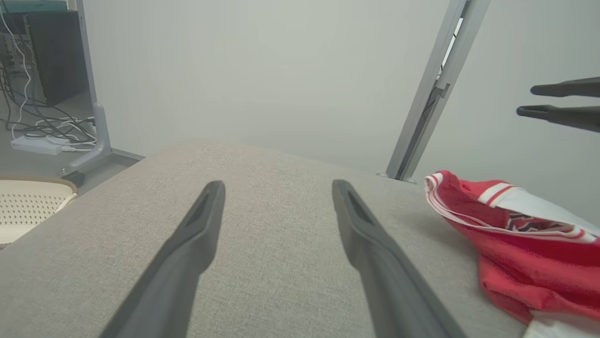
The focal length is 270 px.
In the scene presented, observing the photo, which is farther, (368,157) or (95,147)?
(95,147)

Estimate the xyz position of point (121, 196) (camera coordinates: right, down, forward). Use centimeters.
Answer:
(-21.4, 3.3, 30.8)

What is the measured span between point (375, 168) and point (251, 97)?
0.40 meters

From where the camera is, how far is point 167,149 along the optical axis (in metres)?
0.43

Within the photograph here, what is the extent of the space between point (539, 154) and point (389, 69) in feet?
1.36

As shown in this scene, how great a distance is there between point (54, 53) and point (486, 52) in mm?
1784

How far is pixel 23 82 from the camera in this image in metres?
1.10

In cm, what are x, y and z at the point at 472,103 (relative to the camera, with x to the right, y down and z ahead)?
(40.2, -15.2, 64.7)

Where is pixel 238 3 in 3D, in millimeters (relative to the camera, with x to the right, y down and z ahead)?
(-150, -403, 644)

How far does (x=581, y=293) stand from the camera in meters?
0.22

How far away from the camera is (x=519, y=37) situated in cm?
57.3

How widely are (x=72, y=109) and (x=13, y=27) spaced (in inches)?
16.78

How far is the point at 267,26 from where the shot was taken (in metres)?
0.65

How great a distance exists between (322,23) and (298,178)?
1.393ft

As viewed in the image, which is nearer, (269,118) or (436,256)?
(436,256)

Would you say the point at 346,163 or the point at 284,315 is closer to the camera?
the point at 284,315

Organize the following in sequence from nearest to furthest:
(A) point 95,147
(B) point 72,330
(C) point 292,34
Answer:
(B) point 72,330
(C) point 292,34
(A) point 95,147

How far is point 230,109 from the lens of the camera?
77.0 cm

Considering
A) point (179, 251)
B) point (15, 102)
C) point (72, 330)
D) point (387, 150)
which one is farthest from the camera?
point (15, 102)

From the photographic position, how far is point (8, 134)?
1.01 meters

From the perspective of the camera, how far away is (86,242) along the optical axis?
240 mm

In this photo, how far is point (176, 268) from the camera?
6.6cm

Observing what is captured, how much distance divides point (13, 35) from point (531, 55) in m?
1.77
